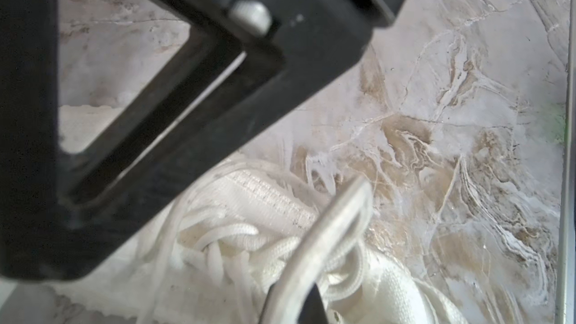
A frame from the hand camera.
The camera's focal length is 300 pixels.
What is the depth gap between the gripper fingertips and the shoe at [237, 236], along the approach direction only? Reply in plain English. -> That'd be 3.0 cm.
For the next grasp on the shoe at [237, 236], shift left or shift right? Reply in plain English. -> Looks like left.
